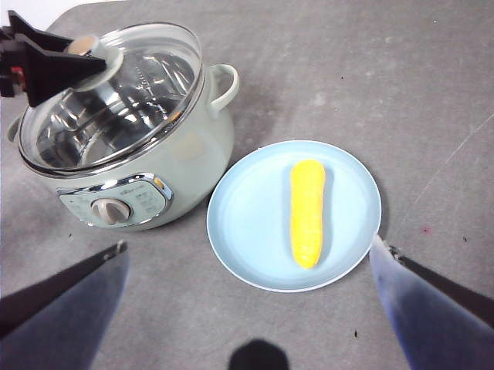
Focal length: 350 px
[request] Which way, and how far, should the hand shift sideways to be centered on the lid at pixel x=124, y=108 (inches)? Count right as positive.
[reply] -7.3
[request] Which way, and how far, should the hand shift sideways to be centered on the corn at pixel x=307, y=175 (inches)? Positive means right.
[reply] +2.5
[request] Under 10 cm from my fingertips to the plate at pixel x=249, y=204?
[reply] nope
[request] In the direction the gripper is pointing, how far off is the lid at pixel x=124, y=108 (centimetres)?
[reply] 39.9
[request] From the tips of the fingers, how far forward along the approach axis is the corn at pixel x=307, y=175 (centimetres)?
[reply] 26.6
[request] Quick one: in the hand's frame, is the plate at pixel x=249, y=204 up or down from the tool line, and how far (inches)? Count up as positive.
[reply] -4.4
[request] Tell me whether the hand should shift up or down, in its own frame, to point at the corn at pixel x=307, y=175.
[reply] down
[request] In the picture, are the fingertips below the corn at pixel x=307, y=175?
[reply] yep
